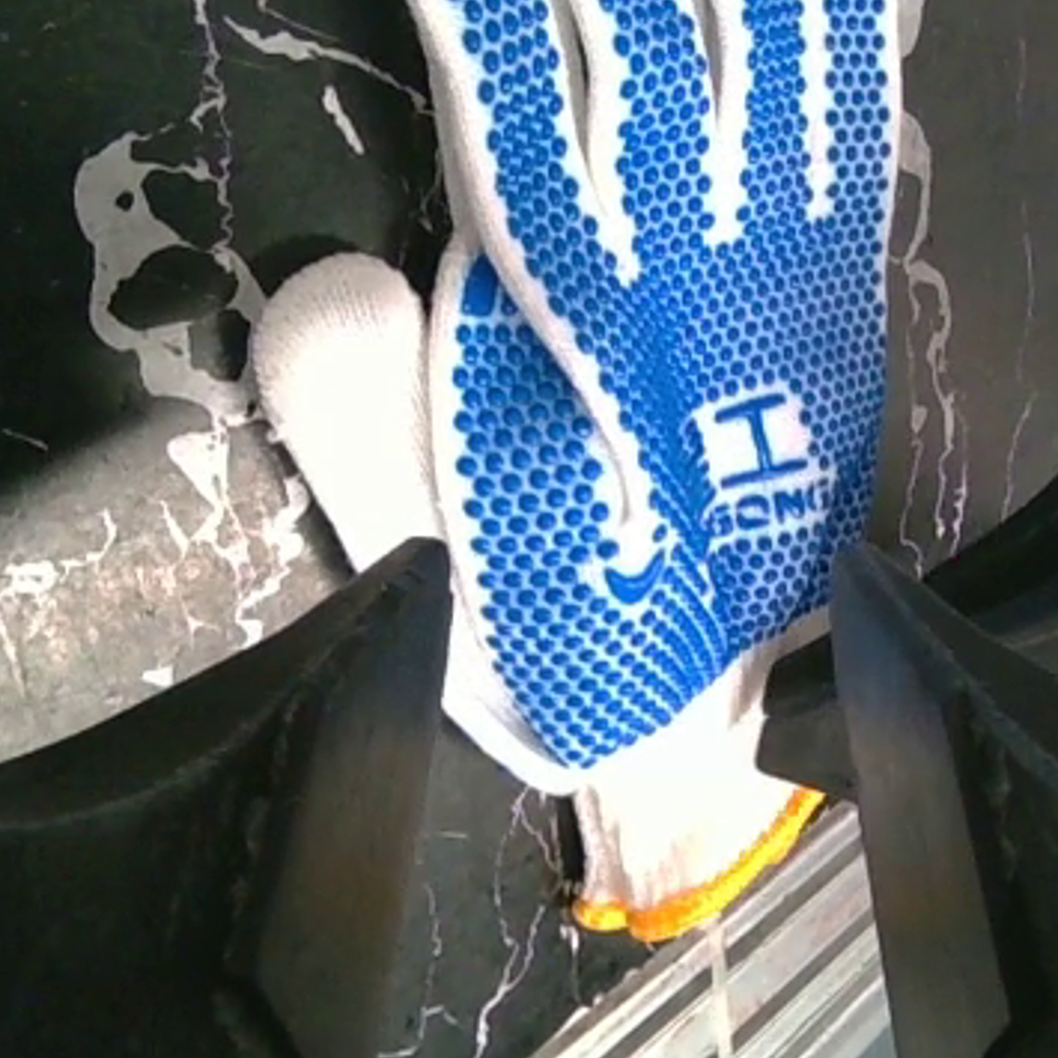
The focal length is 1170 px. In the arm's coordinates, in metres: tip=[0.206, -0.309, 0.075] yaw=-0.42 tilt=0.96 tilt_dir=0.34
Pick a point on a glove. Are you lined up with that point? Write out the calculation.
Glove: pixel (645, 403)
Spot straight below the gripper: (401, 477)
Error right in the image ≈ 0.042 m
Error up in the image ≈ 0.006 m
Image right, in the arm's axes = (cos(yaw), sin(yaw)) = (cos(-0.42), sin(-0.42)) = (0.913, -0.408)
Image up, in the arm's axes = (-sin(yaw), cos(yaw)) = (0.408, 0.913)
Move = error right * image right + error up * image up = 0.042 * (0.913, -0.408) + 0.006 * (0.408, 0.913) = (0.041, -0.012) m
Goal = tip + move = (0.206, -0.309) + (0.041, -0.012) = (0.247, -0.321) m
Distance to move = sqrt(0.041^2 + (-0.012)^2) = 0.043 m
Lined up (within 0.02 m)? 0.043 >= 0.02, so no
